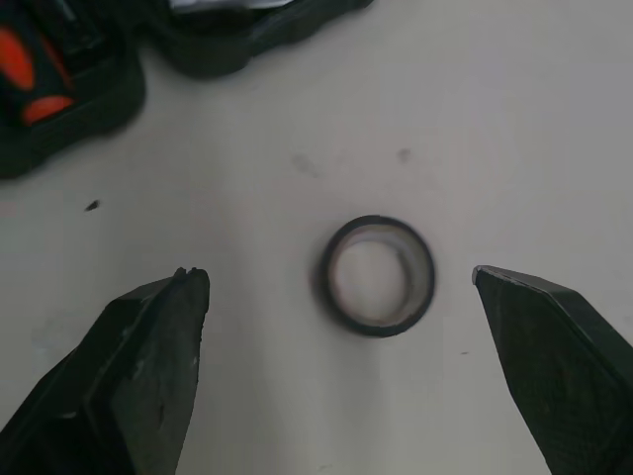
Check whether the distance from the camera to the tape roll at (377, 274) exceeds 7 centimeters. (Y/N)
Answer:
Y
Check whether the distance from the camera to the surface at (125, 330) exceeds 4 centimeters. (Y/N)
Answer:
Y
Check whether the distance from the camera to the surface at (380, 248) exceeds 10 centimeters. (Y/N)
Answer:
Y
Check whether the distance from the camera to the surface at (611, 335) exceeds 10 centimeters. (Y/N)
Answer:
N
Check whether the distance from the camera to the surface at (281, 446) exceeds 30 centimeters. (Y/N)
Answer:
N
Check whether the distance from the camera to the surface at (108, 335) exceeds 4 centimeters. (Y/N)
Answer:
Y
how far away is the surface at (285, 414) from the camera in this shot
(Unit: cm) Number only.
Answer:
14.3
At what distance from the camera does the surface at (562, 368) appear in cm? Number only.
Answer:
6.6
